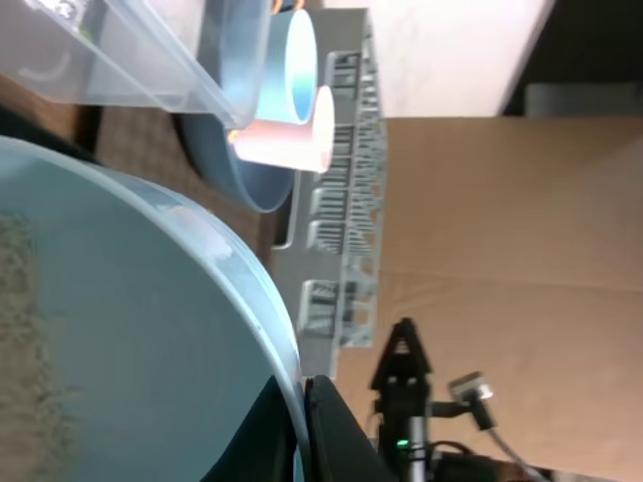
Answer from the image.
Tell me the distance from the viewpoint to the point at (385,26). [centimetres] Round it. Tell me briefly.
78 cm.

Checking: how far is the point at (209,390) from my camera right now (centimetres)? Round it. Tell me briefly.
Its depth is about 14 cm.

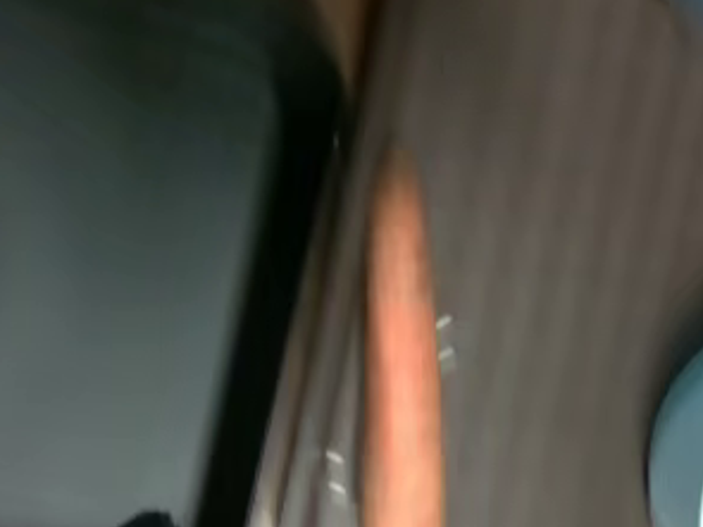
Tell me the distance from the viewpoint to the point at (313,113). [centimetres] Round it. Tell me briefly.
23 cm.

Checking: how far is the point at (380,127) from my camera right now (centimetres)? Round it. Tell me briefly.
Its depth is about 24 cm.

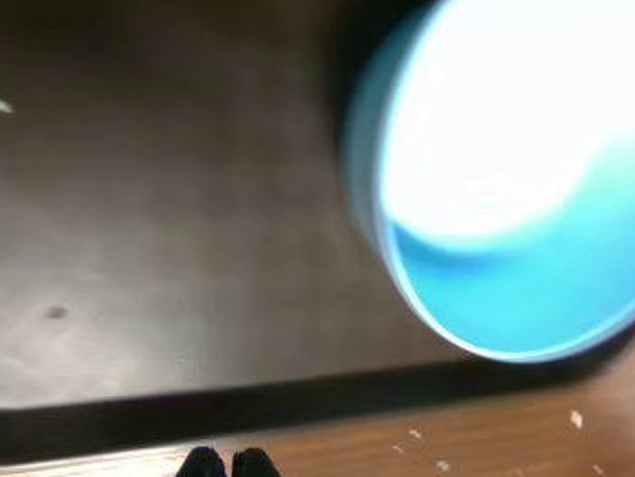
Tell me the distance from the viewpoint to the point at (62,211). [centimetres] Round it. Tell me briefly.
17 cm.

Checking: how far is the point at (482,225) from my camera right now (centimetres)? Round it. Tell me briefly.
Its depth is about 22 cm.

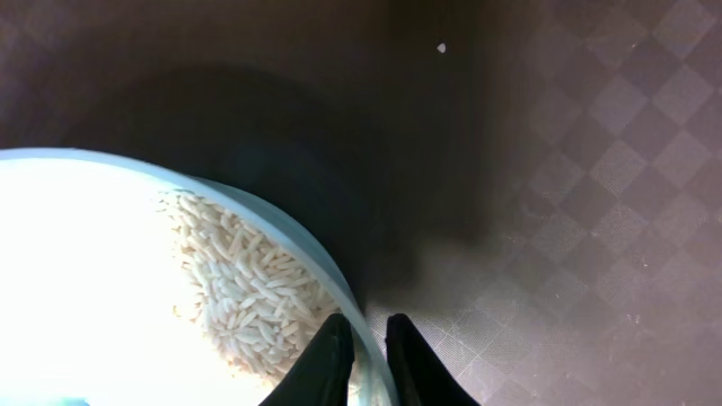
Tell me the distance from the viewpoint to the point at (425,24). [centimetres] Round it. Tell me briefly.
10 cm.

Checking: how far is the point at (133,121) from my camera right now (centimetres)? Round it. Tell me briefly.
Its depth is about 10 cm.

